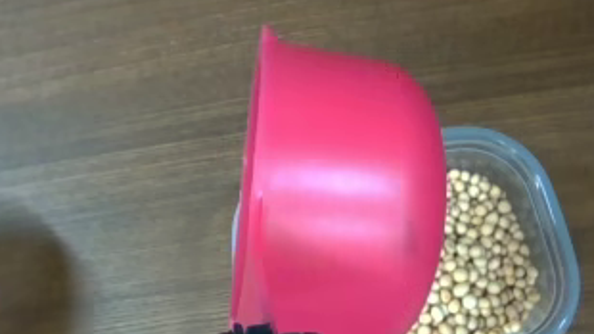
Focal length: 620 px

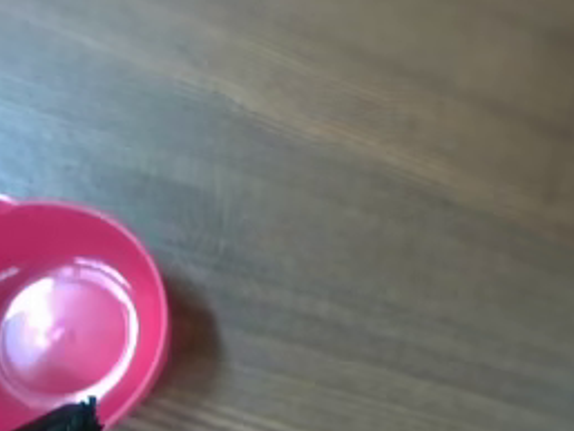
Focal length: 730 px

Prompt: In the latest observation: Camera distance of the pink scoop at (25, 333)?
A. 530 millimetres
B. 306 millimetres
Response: B.

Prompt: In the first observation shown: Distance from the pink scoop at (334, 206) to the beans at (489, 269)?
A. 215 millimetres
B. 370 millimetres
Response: A.

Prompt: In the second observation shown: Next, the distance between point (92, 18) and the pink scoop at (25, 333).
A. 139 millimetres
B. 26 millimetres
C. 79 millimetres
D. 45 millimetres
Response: A.

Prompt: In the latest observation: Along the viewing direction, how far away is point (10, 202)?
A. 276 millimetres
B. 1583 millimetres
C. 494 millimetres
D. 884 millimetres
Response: A.

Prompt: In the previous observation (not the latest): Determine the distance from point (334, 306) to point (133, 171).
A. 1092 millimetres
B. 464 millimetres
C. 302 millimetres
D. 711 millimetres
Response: C.

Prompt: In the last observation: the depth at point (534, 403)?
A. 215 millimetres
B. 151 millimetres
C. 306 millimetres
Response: C.

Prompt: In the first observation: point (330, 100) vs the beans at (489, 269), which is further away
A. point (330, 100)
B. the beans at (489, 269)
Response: B.

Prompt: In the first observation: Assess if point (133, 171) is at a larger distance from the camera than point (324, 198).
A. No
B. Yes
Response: B.

